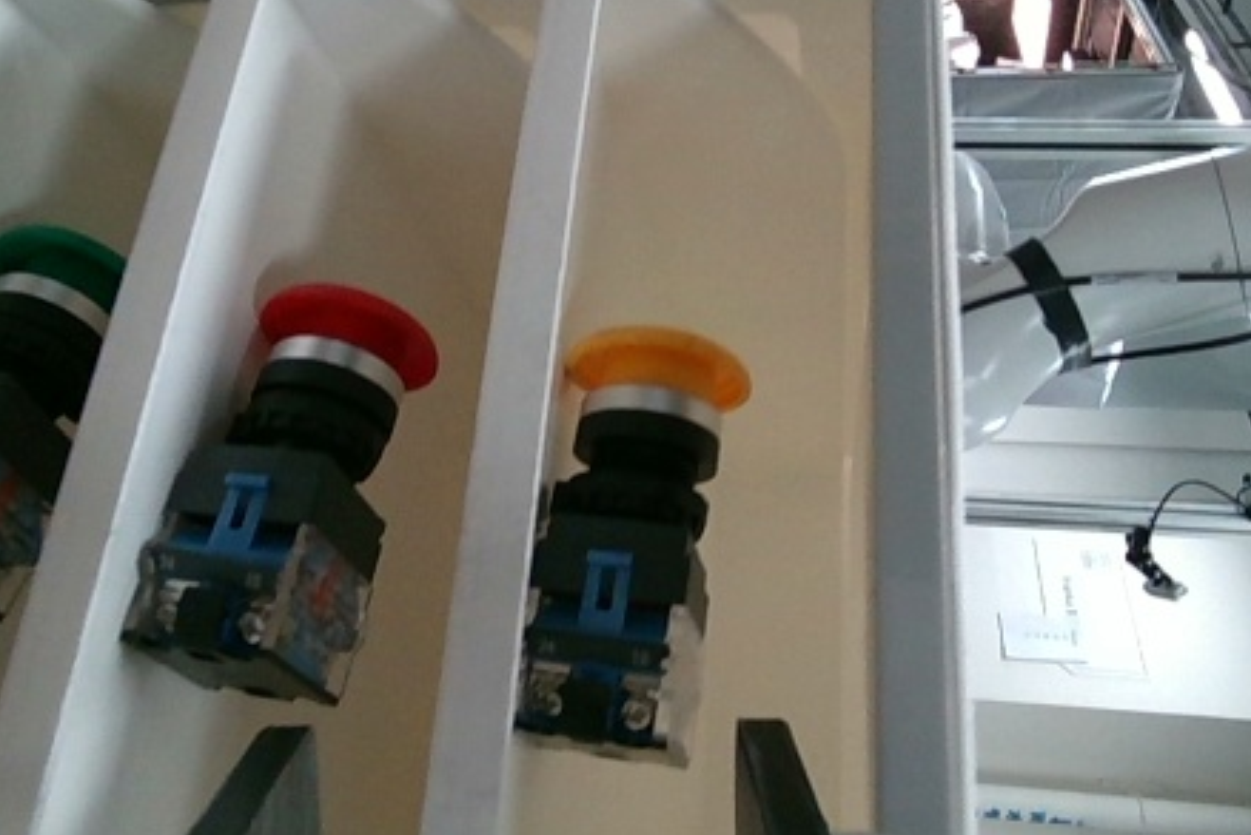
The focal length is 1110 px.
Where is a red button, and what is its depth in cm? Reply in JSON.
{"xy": [320, 488], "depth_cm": 19.8}
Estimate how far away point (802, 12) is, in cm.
23.3
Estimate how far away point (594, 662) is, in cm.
18.8
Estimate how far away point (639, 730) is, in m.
0.185
